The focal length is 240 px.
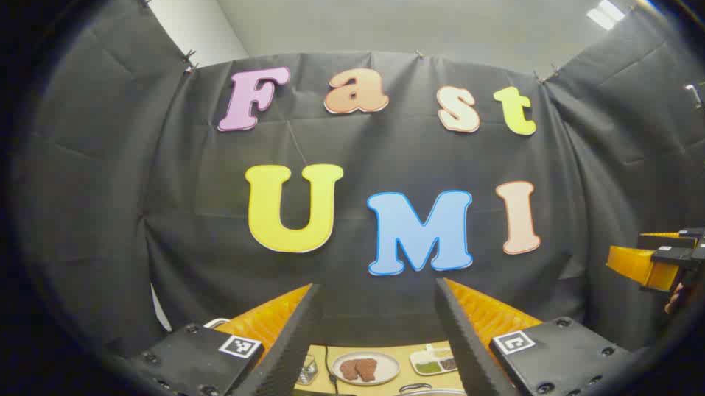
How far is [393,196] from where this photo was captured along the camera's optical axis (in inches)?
30.67

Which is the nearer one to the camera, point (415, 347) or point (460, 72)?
point (415, 347)

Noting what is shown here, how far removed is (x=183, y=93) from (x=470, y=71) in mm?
1432

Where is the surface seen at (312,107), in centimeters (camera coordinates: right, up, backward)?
(-16.3, 39.9, -85.5)

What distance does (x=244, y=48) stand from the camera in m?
2.141

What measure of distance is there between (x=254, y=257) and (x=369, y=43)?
2579 mm

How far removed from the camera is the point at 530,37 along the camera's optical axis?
4.383ft

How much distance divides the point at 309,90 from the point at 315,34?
1.910 m

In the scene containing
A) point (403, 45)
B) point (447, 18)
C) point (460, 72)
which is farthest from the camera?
point (403, 45)

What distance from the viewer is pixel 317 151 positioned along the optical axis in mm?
817

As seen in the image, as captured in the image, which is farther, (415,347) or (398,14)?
(398,14)

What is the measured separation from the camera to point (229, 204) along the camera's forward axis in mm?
782

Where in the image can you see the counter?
(391, 391)

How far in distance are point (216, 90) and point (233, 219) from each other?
2.255 feet

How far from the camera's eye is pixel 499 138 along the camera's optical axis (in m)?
0.807

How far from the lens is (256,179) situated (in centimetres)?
79.3

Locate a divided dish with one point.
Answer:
(435, 359)

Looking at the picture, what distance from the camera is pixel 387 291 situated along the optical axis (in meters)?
0.748

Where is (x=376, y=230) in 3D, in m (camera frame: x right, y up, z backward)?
(0.077, -0.122, -0.773)
